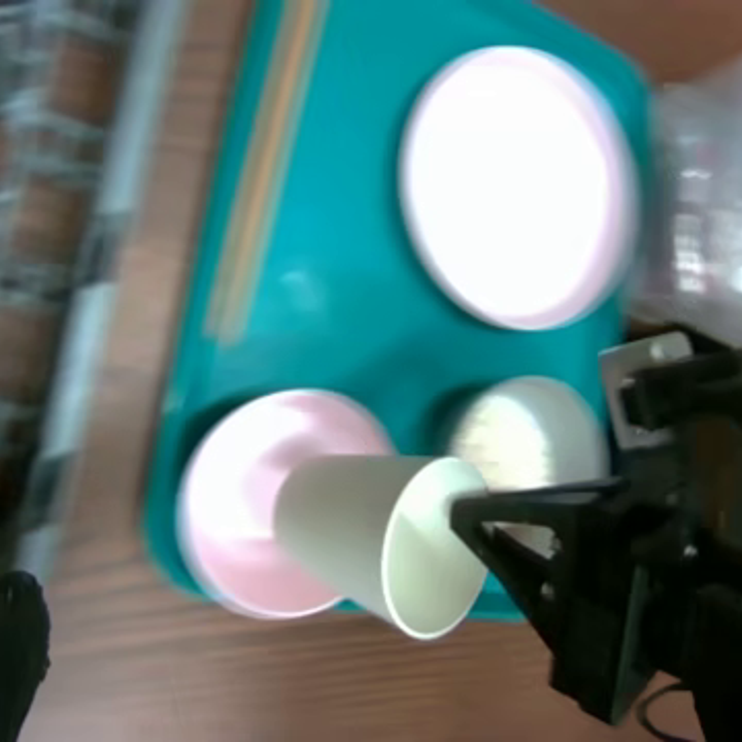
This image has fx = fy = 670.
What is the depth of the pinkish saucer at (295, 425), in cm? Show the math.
True size ≈ 11.8 cm
Edges: (235, 611), (314, 390)
Size in pixels = √((314 - 235)² + (611 - 390)²) = 235 px
Distance from the camera = focal length · true size / size in pixels = 670 · 11.8 / 235 = 33.6 cm
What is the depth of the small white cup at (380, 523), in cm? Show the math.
True size ≈ 7.0 cm
Edges: (380, 456), (380, 615)
Size in pixels = 615 - 456 = 159 px
Distance from the camera = focal length · true size / size in pixels = 670 · 7.0 / 159 = 29.5 cm
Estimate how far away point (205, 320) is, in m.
0.371
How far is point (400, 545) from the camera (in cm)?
28.2
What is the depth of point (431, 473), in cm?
29.1
